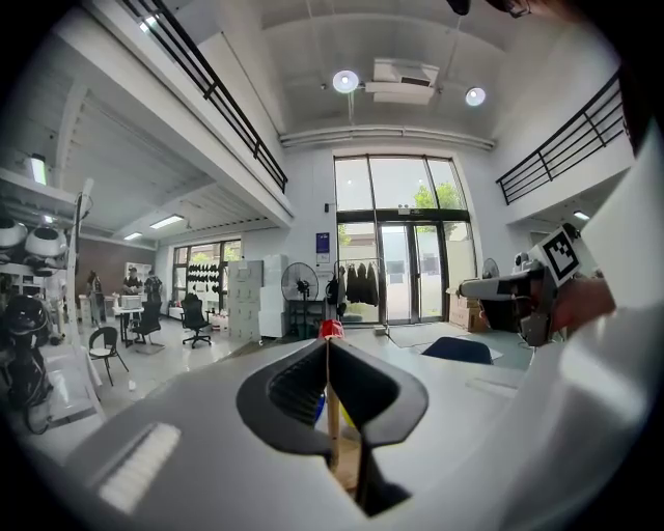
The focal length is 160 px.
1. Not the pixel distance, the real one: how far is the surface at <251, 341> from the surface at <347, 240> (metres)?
3.05
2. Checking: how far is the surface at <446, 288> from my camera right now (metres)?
3.15
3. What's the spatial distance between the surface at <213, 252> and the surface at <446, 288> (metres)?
6.35
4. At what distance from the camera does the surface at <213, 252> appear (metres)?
4.07
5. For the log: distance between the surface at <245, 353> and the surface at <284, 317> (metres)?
0.97
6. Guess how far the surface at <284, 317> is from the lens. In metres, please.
2.92
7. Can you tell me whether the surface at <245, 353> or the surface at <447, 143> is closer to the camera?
surface at <245, 353>
